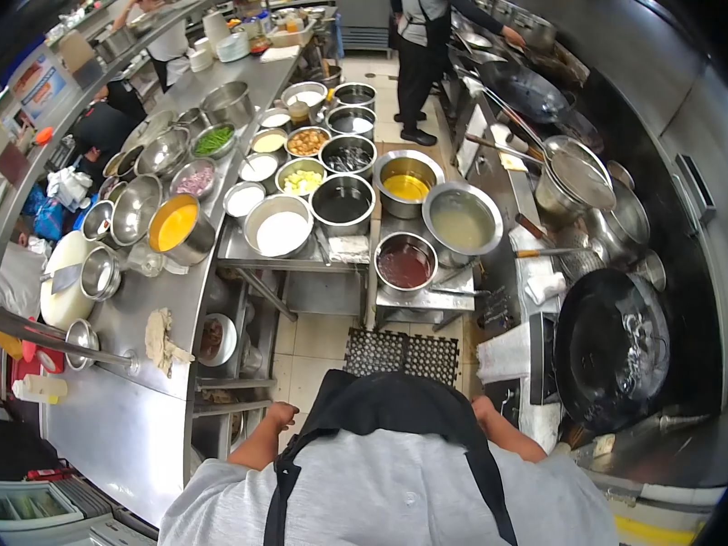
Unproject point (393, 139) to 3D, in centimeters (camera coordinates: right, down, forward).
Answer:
(23.2, -101.3, 194.0)

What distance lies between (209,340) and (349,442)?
0.76 metres

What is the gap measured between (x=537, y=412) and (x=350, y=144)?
89.6cm

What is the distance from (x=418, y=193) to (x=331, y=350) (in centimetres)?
84.9

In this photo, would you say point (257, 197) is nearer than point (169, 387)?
No

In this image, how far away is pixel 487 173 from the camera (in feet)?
3.46

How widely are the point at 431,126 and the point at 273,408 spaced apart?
2.14 metres

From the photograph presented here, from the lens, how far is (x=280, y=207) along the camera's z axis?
26.35 inches

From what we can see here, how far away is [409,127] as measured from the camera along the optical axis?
6.201 ft

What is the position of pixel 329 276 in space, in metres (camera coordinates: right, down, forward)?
(-0.161, 0.018, 1.291)

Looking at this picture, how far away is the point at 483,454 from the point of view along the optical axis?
0.735 ft

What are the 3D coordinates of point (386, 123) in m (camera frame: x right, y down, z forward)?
(0.190, -1.164, 1.952)

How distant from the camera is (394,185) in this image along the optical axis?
108.0 centimetres

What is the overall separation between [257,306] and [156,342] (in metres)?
0.75

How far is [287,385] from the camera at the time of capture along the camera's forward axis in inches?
51.86

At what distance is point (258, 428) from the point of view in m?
0.49

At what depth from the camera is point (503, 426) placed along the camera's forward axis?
1.475ft

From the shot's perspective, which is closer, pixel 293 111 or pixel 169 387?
pixel 169 387

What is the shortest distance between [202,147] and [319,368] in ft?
3.66

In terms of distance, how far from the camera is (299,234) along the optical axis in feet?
2.15
